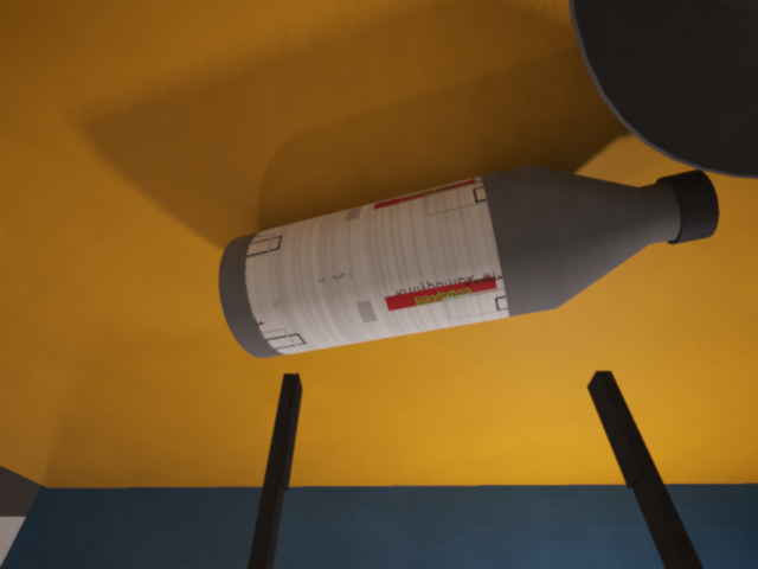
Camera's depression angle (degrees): 42°
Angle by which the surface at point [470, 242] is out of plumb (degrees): 39°
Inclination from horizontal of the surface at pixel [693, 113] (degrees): 52°
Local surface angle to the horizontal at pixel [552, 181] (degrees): 90°
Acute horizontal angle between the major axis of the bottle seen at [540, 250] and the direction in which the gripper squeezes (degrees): 17°
